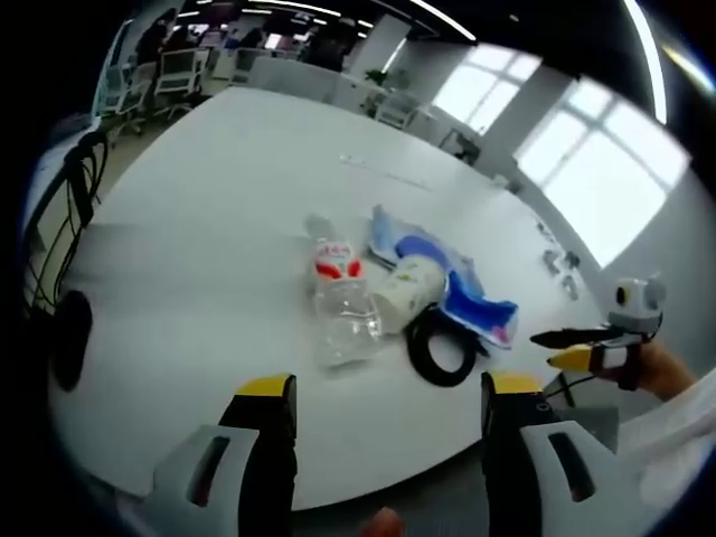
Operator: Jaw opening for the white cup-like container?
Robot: 5.2 cm
